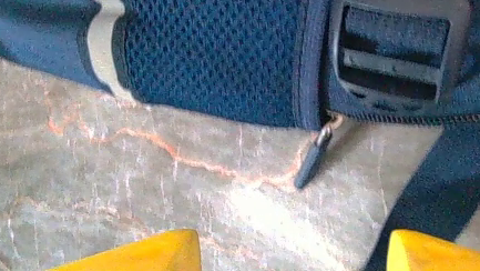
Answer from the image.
Suppose a grasp at the current spot misses the strap located at (456, 192). Seen from the camera, which side of the empty grasp is the strap located at (456, 192) on, left or right?

Right

If a curtain were drawn across the photo starting from the left edge, would the grey buckle located at (400, 47) be hidden before the centre is?

No

If the photo were rotated 90 degrees clockwise, which would be further right: the strap located at (456, 192) or the grey buckle located at (400, 47)?

The grey buckle

